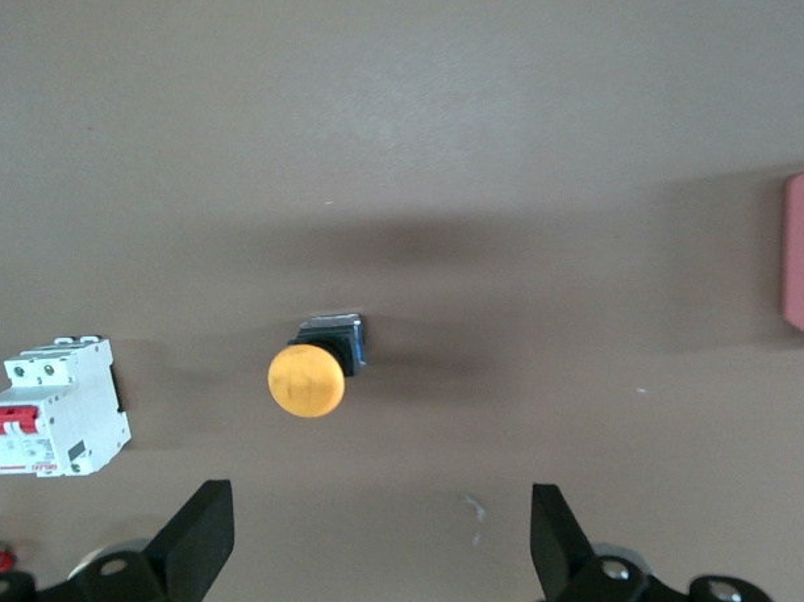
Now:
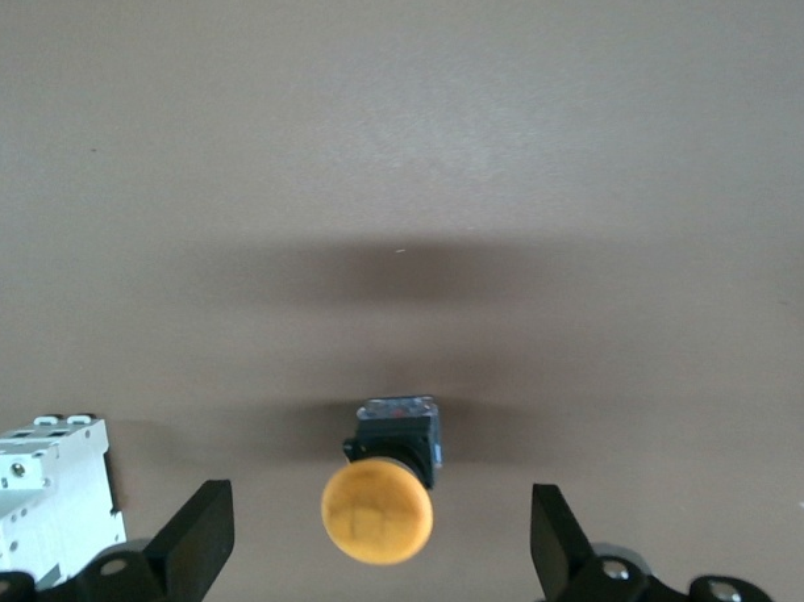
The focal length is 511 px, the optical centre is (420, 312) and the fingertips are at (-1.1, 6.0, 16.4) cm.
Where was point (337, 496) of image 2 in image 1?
[277, 368]
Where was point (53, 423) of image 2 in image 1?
[69, 342]
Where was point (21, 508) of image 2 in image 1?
[54, 395]
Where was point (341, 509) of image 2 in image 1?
[281, 378]
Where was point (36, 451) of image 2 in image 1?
[61, 357]
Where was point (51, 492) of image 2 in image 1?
[74, 387]
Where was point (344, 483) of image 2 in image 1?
[281, 359]
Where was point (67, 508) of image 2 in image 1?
[86, 400]
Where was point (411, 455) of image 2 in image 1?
[334, 347]
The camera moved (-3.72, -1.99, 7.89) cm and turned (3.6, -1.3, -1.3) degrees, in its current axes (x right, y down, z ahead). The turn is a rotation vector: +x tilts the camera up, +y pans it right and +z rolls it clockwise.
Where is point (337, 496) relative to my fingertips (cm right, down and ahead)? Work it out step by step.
Same point in image 1: (277, 368)
Lens distortion: small
Without the rotation = (277, 368) rotated by (-3.6, 1.3, 1.3) degrees = (287, 397)
Shift in y = 397 - 496 = -99 px
Pixels from centre = 397 - 312 = 85 px
Depth = (focal length * move down - pixels from centre * move ahead) / shift = (511 * (-1.99) - 85 * 7.89) / (-99) = (-1016.89 - 670.65) / (-99) = -1687.54 / (-99) = 17.0 cm
Right of the camera = (x - centre x) * depth / focal length = (337 - 420) * 17.0 / 511 = -2.8 cm
Down from the camera = (y - centre y) * depth / focal length = (496 - 312) * 17.0 / 511 = 6.1 cm
From the fingertips = (right, down, depth) - fingertips = (-2.8, 6.1, 17.0) - (-1.1, 6.0, 16.4) = (-1.7, 0.1, 0.6) cm
Between the fingers? maybe
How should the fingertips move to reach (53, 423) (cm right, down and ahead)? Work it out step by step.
Same point in image 1: (69, 342)
Lens distortion: small
Without the rotation = (69, 342) rotated by (-3.6, 1.3, 1.3) degrees = (83, 366)
Shift in y = 366 - 423 = -57 px
Pixels from centre = 366 - 312 = 54 px
Depth = (focal length * move down - pixels from centre * move ahead) / shift = (511 * (-1.99) - 54 * 7.89) / (-57) = (-1016.89 - 426.06) / (-57) = -1442.95 / (-57) = 25.3 cm
Right of the camera: about -18.4 cm
Down from the camera: about 5.6 cm
From the fingertips = (right, down, depth) - fingertips = (-18.4, 5.6, 25.3) - (-1.1, 6.0, 16.4) = (-17.3, -0.4, 8.9) cm
Between the fingers? no
